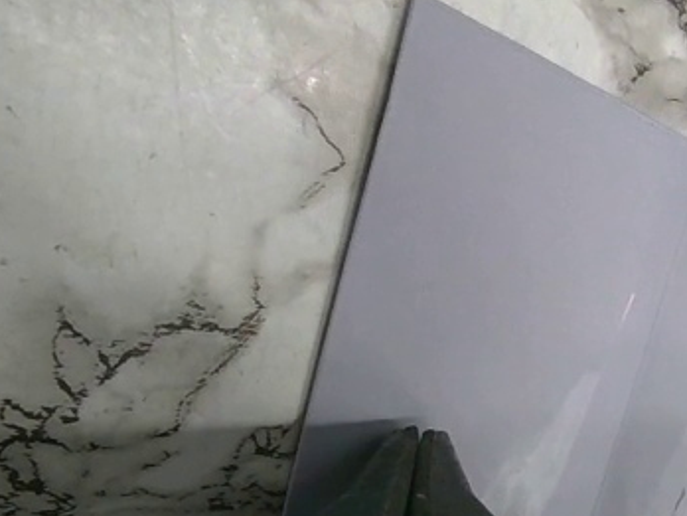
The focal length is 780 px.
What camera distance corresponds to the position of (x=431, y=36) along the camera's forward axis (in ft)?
0.426

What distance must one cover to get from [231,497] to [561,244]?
87 mm

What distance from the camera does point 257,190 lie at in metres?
0.117

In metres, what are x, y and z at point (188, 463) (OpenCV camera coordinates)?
(-0.024, 0.032, 0.121)

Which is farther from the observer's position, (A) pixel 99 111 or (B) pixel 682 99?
(B) pixel 682 99

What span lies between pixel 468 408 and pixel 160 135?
86 millimetres

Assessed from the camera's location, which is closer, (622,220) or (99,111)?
(99,111)

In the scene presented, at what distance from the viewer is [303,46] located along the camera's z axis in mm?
116

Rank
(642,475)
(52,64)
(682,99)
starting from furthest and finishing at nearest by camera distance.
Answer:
(642,475) > (682,99) > (52,64)

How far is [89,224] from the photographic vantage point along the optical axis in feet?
0.339

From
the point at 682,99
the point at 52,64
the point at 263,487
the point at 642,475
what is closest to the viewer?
the point at 52,64

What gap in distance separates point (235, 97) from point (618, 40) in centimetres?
9.1

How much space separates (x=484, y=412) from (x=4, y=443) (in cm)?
9.5

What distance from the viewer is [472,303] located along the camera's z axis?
5.97 inches

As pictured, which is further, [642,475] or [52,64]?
[642,475]

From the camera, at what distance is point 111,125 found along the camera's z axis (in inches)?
4.02

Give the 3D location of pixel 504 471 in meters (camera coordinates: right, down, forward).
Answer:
(0.037, 0.049, 0.173)

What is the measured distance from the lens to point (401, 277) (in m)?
0.138

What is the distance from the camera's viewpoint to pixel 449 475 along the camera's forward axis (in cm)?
11.3

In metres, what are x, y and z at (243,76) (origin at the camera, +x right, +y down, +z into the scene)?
(-0.013, -0.024, 0.112)

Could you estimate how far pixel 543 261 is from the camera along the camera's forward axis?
0.163 meters

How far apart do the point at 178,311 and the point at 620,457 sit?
14.6 centimetres
